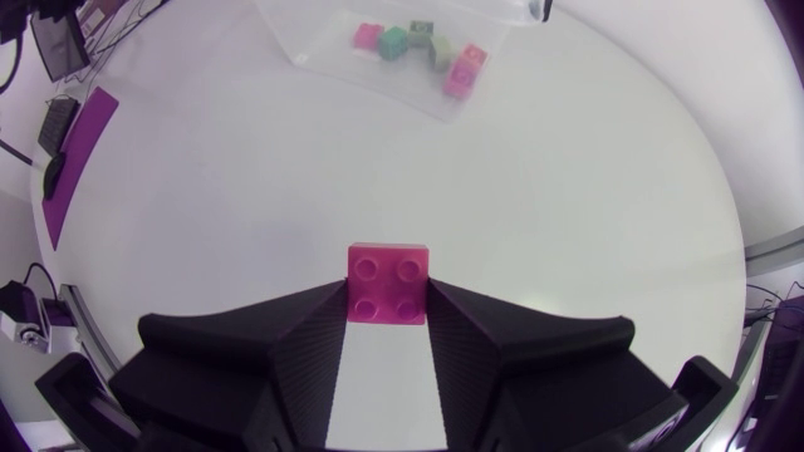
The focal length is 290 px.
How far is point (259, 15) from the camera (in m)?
0.366
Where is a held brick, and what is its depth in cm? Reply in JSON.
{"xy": [388, 283], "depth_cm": 10.1}
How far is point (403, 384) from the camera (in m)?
0.222
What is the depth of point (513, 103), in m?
0.300
